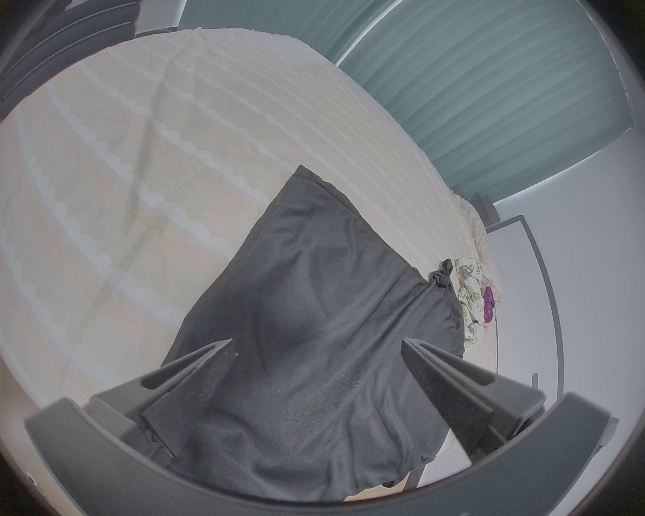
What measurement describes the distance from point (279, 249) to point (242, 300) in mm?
65

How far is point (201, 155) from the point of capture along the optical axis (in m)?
0.17

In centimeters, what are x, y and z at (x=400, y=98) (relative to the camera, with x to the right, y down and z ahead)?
(56.5, -112.4, 96.9)

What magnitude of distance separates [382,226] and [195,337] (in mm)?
335

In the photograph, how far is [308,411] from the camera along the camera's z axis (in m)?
0.15

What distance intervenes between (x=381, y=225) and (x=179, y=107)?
1.271ft

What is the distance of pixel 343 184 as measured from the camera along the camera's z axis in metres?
0.31

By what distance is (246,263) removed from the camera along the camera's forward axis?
163 mm

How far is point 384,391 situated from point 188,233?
0.31 m

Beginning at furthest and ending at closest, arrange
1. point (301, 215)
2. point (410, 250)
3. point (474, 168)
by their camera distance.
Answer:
point (474, 168) → point (410, 250) → point (301, 215)

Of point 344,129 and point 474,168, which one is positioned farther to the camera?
point 474,168

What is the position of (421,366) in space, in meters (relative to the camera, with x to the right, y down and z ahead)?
(0.045, 0.049, 0.070)

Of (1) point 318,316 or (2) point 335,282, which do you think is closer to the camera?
(1) point 318,316

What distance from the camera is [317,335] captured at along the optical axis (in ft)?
0.61

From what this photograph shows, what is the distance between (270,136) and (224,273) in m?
0.22

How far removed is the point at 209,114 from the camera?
187 mm

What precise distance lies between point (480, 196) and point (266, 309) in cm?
207.0

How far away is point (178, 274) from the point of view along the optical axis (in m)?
0.13

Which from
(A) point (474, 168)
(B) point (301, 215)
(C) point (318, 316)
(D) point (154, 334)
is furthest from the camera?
(A) point (474, 168)

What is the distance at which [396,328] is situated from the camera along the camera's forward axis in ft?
0.88

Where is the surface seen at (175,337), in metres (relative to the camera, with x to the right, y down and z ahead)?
(-0.118, 0.065, 0.114)

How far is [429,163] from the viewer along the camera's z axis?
94.6cm

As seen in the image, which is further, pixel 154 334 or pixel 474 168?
pixel 474 168
